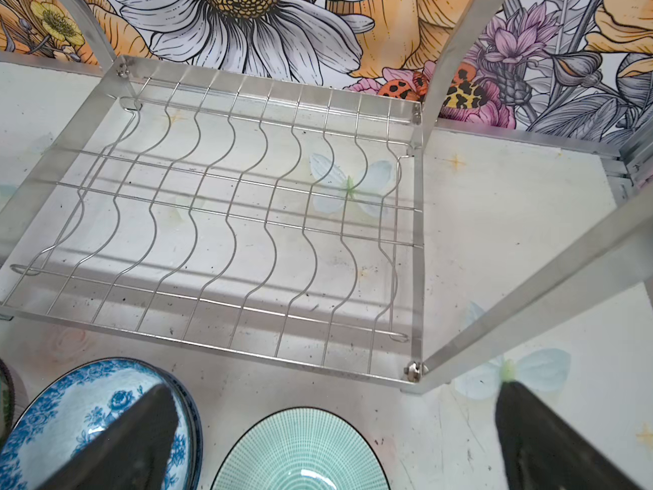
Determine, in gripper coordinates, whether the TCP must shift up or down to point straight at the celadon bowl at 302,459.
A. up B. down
B
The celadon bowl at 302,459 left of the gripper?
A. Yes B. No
A
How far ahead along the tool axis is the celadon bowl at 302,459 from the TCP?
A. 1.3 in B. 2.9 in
B
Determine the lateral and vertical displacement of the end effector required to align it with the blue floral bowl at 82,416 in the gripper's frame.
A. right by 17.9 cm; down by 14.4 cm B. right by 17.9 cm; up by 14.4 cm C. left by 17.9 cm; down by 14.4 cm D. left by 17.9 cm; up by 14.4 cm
C
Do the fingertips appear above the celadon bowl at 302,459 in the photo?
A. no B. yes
B
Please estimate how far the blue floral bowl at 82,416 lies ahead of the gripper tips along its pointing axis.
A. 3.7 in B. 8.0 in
A
